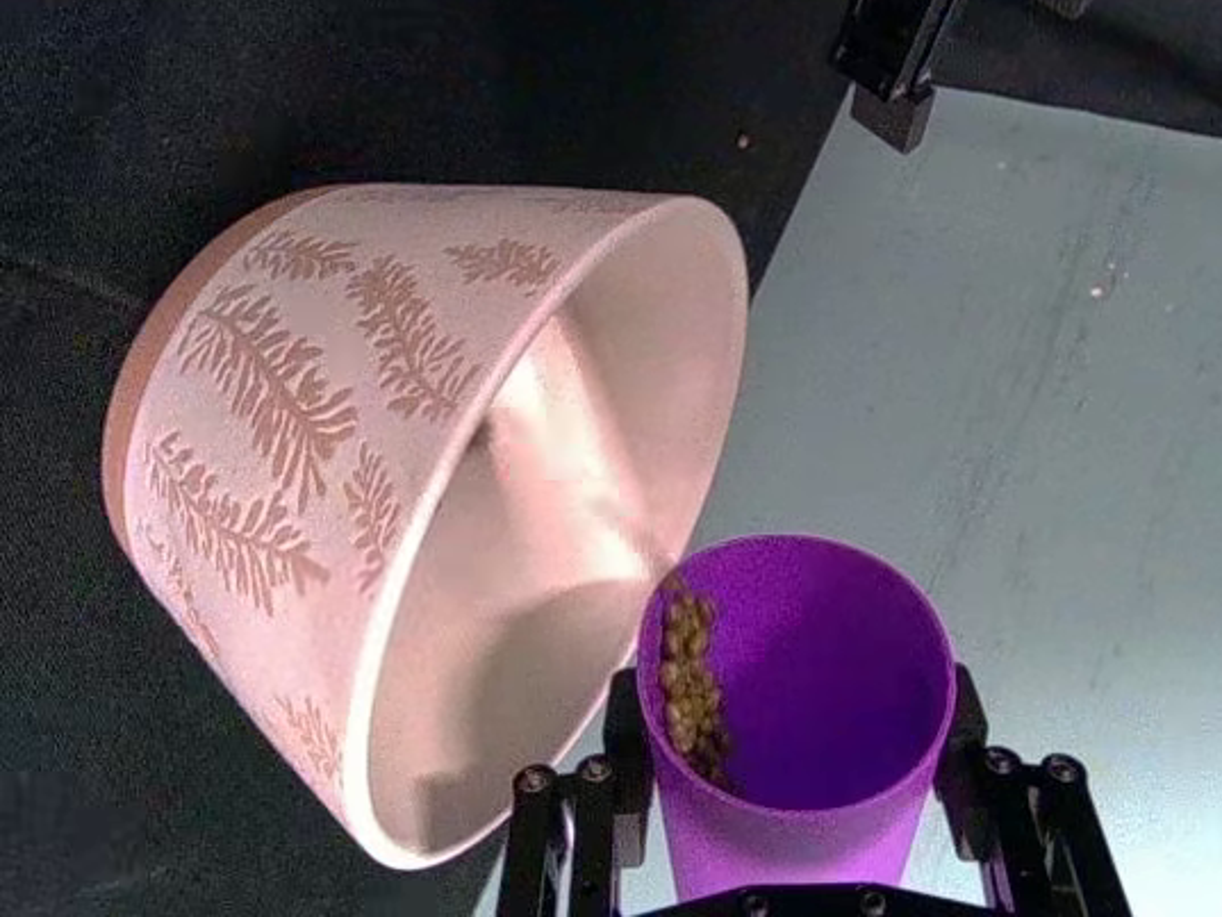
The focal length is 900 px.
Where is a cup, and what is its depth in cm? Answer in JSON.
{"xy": [417, 422], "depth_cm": 12.2}
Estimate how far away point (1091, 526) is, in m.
0.703
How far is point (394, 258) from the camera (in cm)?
14.3
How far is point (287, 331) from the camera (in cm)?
14.0
